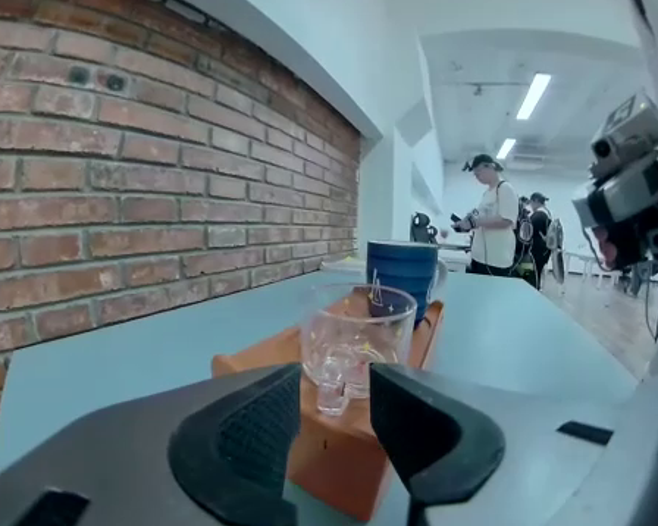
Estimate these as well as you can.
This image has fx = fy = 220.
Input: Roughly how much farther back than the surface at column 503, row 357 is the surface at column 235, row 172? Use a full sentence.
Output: The difference in camera distance, the surface at column 235, row 172 minus the surface at column 503, row 357, is 24.4 centimetres.
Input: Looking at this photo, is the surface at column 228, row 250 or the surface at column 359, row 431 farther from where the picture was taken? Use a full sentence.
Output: For the surface at column 228, row 250 versus the surface at column 359, row 431, the deeper object is the surface at column 228, row 250.
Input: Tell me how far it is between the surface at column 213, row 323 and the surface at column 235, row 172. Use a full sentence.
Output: The vector from the surface at column 213, row 323 to the surface at column 235, row 172 has a length of 36.0 centimetres.
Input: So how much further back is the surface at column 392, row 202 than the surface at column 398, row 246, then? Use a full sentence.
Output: How much farther the surface at column 392, row 202 is than the surface at column 398, row 246 from the camera: 86.0 centimetres.
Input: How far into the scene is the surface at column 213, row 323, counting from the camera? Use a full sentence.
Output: The z-distance from the camera to the surface at column 213, row 323 is 36.9 centimetres.
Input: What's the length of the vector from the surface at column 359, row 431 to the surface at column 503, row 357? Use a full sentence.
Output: The 3D distance between the surface at column 359, row 431 and the surface at column 503, row 357 comes to 28.9 centimetres.
